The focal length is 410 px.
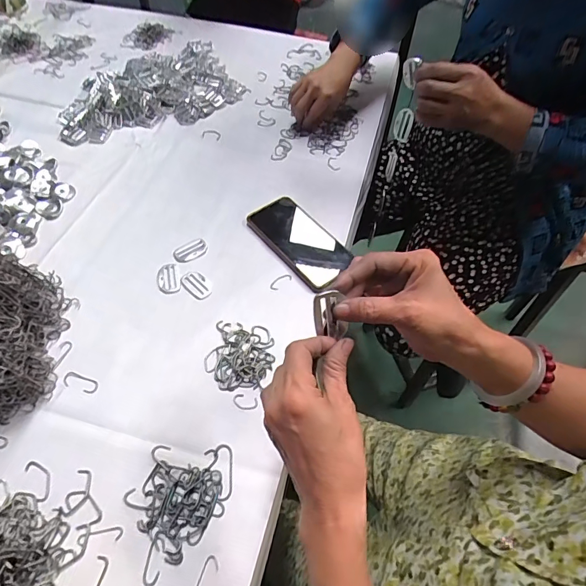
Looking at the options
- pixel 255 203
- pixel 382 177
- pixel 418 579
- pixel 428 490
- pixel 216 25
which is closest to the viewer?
pixel 418 579

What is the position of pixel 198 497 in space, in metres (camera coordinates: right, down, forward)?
(-0.093, 0.201, 0.404)

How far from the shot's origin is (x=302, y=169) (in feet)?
2.273

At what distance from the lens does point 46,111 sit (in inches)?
29.62

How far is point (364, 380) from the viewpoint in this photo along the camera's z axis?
1.246m

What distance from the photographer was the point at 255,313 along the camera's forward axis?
52.1 cm

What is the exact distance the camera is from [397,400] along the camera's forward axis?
126.8cm

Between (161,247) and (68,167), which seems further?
(68,167)

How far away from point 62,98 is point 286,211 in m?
0.512

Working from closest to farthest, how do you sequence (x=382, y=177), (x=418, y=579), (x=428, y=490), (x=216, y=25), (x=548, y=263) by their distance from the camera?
1. (x=418, y=579)
2. (x=428, y=490)
3. (x=548, y=263)
4. (x=382, y=177)
5. (x=216, y=25)

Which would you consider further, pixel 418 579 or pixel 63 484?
pixel 63 484

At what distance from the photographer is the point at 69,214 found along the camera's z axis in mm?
613

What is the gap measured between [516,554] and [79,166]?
745 mm

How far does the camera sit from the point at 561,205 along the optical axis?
2.241 feet

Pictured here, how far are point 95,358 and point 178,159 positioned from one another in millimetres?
357

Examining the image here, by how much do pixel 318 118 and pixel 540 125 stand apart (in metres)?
0.364

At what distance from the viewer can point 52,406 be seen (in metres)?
0.453

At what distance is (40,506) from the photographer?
39.7cm

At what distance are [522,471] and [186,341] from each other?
38.6 cm

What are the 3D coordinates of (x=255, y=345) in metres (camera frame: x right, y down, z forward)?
(-0.046, 0.064, 0.500)

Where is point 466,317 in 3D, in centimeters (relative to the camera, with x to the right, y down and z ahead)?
(13.3, 1.9, 31.4)

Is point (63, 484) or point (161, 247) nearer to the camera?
point (63, 484)

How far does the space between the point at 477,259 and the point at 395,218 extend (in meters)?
0.223
